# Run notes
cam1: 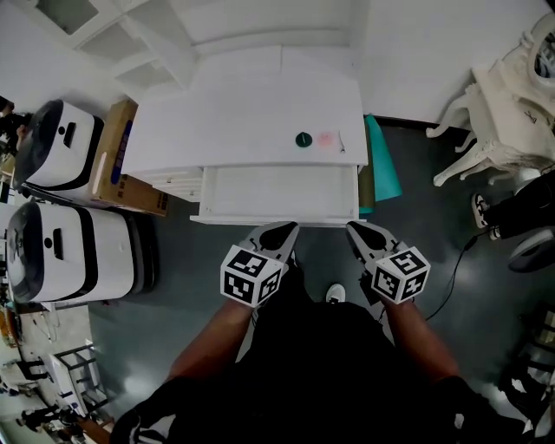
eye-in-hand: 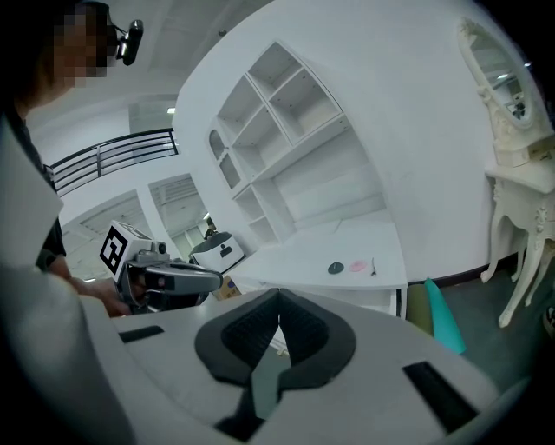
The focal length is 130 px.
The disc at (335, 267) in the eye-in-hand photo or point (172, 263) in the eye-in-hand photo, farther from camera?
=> disc at (335, 267) in the eye-in-hand photo
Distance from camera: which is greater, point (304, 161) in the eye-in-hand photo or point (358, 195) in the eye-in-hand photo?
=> point (304, 161) in the eye-in-hand photo
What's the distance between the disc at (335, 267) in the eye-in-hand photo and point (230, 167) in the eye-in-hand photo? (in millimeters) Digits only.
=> 993
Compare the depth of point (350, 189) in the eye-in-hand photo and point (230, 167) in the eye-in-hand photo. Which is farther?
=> point (230, 167) in the eye-in-hand photo
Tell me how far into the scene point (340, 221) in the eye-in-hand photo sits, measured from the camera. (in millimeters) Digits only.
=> 802
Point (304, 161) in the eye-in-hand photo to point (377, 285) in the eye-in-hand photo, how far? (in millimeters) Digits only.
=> 836
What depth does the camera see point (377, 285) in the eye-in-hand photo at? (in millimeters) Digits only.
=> 265
